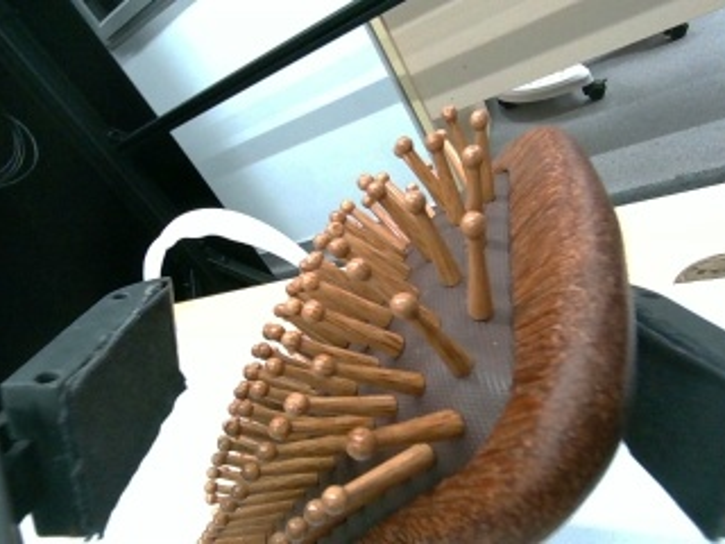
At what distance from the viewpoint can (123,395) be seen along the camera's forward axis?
0.255 feet

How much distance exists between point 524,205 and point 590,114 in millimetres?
1704

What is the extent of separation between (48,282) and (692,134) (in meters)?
1.69

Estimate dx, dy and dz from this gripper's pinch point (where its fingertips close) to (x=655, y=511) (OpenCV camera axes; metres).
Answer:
(0.099, 0.076, 0.062)

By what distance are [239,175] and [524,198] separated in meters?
1.61

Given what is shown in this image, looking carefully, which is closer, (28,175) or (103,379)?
(103,379)

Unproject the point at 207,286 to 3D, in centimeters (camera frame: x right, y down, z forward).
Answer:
(-47.6, 4.5, 147.9)

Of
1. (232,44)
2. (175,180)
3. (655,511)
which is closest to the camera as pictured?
(655,511)

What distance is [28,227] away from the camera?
4.027 ft

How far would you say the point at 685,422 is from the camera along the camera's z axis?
0.250 feet

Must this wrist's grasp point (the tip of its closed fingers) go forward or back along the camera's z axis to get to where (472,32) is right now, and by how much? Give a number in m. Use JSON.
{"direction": "forward", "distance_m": 1.044}

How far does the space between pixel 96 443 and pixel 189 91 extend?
4.980ft

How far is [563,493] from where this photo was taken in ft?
0.14

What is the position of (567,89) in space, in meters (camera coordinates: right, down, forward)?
(0.658, -0.589, 1.625)

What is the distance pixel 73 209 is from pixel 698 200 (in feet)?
4.67

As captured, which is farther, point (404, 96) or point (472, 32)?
point (404, 96)

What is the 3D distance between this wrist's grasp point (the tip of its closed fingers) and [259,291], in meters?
0.36

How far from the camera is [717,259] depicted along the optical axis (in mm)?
264

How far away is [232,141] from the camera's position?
150.8 centimetres

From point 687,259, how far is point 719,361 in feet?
0.78

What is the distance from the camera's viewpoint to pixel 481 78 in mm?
1228

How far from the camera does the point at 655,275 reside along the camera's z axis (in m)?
0.28

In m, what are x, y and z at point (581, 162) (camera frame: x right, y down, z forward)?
(0.028, -0.014, 0.065)

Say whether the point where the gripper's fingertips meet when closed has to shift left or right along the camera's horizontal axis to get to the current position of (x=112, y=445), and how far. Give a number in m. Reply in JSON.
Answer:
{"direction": "left", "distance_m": 0.041}

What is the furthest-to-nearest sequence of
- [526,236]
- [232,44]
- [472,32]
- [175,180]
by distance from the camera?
[175,180] > [232,44] > [472,32] > [526,236]

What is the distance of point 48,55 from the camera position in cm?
117.3

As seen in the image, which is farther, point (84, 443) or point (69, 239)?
point (69, 239)
